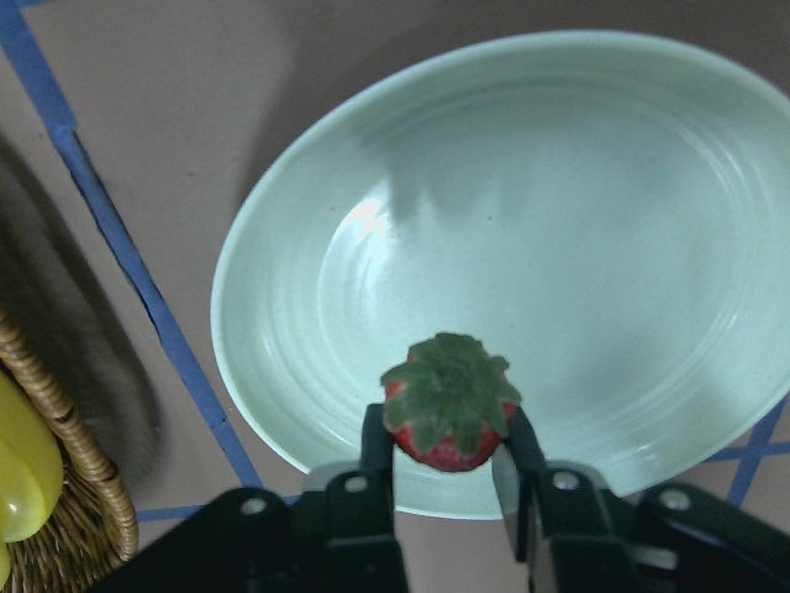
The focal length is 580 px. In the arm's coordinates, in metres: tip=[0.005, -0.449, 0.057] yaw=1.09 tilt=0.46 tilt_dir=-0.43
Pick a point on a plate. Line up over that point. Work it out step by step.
Plate: at (565, 198)
Where the gripper would land: (436, 313)
Offset right in the picture ≈ 0.038 m
Offset up in the picture ≈ 0.044 m
Picture right, in the arm's axes = (cos(yaw), sin(yaw)) = (cos(1.09), sin(1.09)) = (0.462, 0.887)
Picture up, in the arm's axes = (-sin(yaw), cos(yaw)) = (-0.887, 0.462)
Move = offset right × picture right + offset up × picture up = 0.038 × (0.462, 0.887) + 0.044 × (-0.887, 0.462) = (-0.021, 0.054) m
Target = tip + move = (0.005, -0.449) + (-0.021, 0.054) = (-0.016, -0.395) m
Distance to move = √((-0.021)² + 0.054²) = 0.058 m
Already lined up (within 0.02 m)? 0.058 ≥ 0.02, so no
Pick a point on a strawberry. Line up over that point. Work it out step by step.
Strawberry: at (451, 402)
Where the gripper would land: (436, 313)
Offset right in the picture ≈ 0.001 m
Offset up in the picture ≈ 0.023 m (measured in the arm's xy plane; from this camera angle, the point appears below the landing spot)
Picture right, in the arm's axes = (cos(yaw), sin(yaw)) = (cos(1.09), sin(1.09)) = (0.462, 0.887)
Picture up, in the arm's axes = (-sin(yaw), cos(yaw)) = (-0.887, 0.462)
Move = offset right × picture right + offset up × picture up = 0.001 × (0.462, 0.887) + 0.023 × (-0.887, 0.462) = (-0.020, 0.012) m
Target = tip + move = (0.005, -0.449) + (-0.020, 0.012) = (-0.015, -0.437) m
Distance to move = √((-0.020)² + 0.012²) = 0.023 m
Already lined up (within 0.02 m)? 0.023 ≥ 0.02, so no
